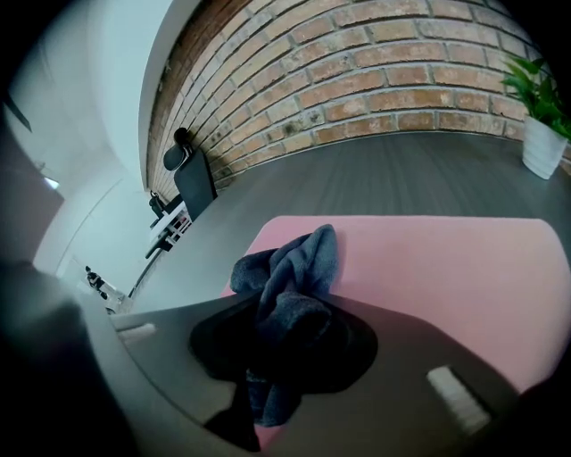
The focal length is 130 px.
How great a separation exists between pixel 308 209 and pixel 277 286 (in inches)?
5.42

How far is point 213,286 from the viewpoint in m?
0.179

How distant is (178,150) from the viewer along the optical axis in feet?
1.889

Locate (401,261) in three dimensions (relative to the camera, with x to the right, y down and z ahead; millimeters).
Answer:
(102, 34, 97)

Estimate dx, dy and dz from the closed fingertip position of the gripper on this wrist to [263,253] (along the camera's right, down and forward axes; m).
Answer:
(-0.014, -0.025, 0.017)

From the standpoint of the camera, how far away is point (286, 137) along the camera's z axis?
0.430m

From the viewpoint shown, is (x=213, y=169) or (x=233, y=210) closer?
(x=233, y=210)

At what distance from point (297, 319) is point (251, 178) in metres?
0.482

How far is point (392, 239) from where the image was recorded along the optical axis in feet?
0.375

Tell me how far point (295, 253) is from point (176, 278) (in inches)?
11.87

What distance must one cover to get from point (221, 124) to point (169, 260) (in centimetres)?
57.7

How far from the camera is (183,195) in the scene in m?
0.811

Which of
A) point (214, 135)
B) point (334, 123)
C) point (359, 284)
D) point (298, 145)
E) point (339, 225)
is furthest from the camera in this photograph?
point (214, 135)

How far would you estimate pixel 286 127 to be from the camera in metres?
0.402

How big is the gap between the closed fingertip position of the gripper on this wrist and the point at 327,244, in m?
0.059

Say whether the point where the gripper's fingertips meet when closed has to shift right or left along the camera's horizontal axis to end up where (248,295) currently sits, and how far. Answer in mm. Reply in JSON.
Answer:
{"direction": "left", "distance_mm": 18}

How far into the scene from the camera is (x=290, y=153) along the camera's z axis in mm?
474

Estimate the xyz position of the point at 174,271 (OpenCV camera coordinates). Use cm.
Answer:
(-27.6, 11.9, 26.8)

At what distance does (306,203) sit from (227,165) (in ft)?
2.141

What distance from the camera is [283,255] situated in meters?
0.119

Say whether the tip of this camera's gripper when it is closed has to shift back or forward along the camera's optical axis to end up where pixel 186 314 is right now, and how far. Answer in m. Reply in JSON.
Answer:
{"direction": "back", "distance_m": 0.060}

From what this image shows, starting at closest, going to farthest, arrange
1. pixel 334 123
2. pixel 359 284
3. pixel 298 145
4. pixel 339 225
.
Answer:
pixel 359 284 → pixel 339 225 → pixel 334 123 → pixel 298 145

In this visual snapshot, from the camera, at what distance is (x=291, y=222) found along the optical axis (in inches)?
7.91

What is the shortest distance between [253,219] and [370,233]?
0.201m

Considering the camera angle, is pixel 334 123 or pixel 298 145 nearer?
pixel 334 123

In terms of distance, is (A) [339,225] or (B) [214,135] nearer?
(A) [339,225]

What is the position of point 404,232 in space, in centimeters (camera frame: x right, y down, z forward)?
(12.0, 0.9, 11.2)
